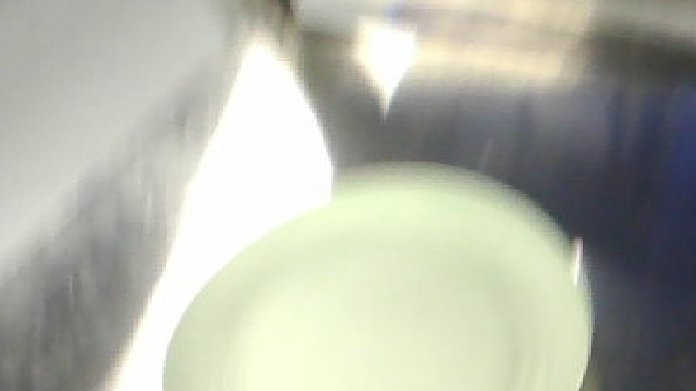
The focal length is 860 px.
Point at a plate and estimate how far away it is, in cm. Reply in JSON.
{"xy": [379, 341], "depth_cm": 46.2}
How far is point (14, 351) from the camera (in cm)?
48.9
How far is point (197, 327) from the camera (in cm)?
46.4
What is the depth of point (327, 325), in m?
0.469
